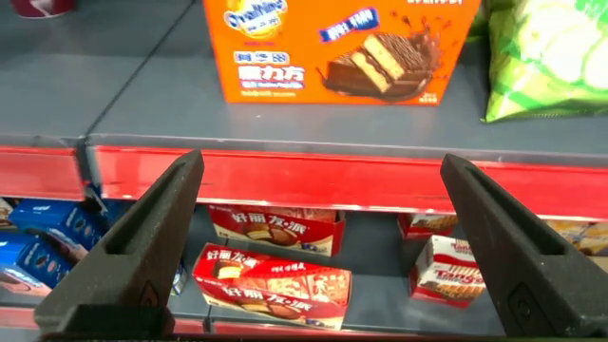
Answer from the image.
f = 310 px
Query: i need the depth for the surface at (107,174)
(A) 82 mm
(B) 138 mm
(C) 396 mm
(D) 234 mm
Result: D
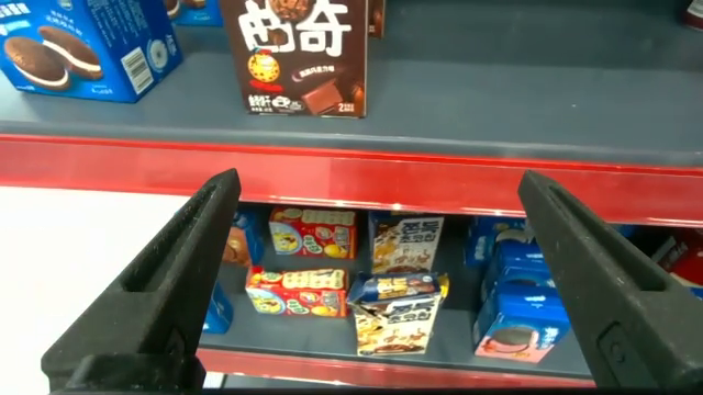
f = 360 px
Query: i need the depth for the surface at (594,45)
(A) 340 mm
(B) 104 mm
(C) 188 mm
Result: A
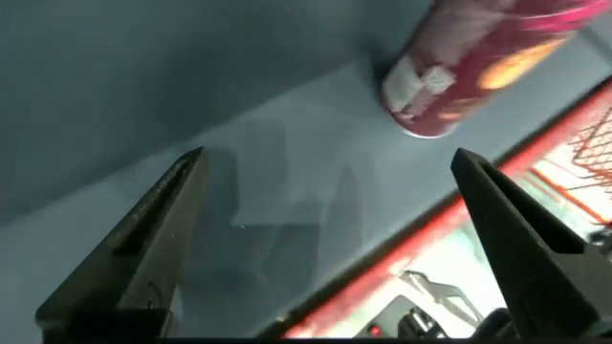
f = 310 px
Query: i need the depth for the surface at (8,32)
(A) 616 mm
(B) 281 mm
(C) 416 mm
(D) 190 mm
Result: D
